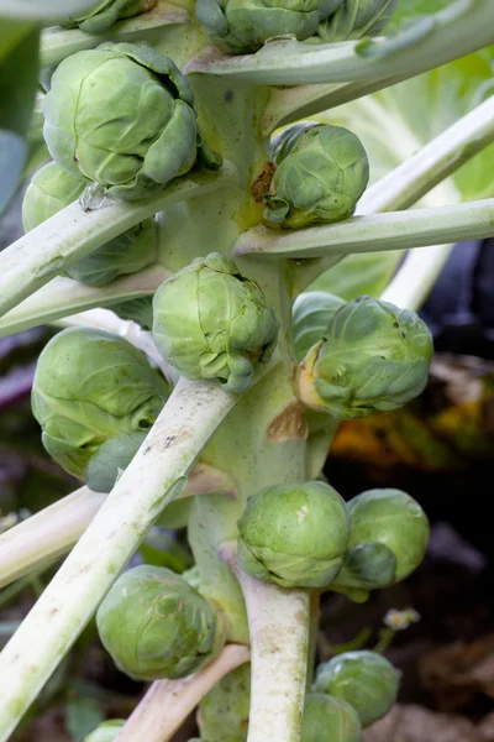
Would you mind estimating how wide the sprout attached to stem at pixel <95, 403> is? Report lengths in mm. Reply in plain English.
Something like 34 mm.
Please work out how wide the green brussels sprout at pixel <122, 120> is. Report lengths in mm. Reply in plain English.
Just about 40 mm.
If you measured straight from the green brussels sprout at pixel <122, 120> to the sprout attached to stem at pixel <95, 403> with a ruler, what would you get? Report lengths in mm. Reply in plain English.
I'd say 83 mm.
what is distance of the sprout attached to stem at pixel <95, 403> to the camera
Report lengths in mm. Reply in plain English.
Around 343 mm.
